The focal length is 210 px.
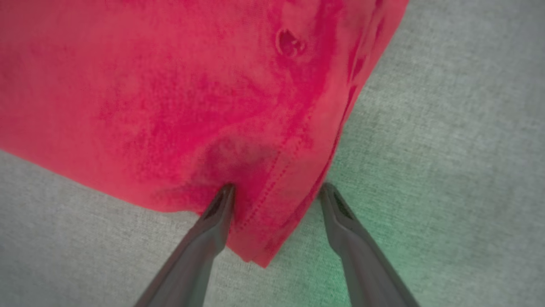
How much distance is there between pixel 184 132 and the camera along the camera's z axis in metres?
0.093

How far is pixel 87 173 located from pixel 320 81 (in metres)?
0.121

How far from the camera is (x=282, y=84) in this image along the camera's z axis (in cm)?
8.4

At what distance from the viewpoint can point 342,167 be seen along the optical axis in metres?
0.093

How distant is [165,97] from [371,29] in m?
0.087

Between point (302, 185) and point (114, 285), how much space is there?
127mm

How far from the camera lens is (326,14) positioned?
0.252ft

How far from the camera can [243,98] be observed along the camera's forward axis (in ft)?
0.286

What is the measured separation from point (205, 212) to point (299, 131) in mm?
48

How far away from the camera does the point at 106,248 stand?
0.374 ft

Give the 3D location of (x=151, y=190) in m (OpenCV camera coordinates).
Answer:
(-0.057, 0.018, 0.098)

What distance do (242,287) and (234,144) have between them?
0.258 ft

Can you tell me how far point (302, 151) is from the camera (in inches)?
3.31

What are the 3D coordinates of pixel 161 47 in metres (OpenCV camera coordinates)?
(-0.047, -0.045, 0.087)

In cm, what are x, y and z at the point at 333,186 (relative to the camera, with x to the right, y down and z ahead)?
(2.7, 1.5, 9.2)

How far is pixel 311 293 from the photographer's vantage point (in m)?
0.109

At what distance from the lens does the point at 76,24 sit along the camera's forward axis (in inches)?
3.54

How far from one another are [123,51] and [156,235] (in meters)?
0.091
